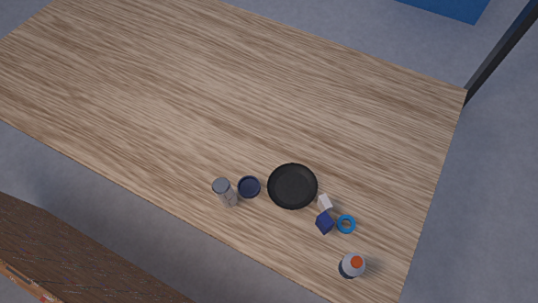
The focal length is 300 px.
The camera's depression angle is 61 degrees.
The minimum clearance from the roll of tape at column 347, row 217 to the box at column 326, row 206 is 30 mm.
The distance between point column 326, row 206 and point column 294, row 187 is 149 mm.
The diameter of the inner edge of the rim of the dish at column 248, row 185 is 66 mm.
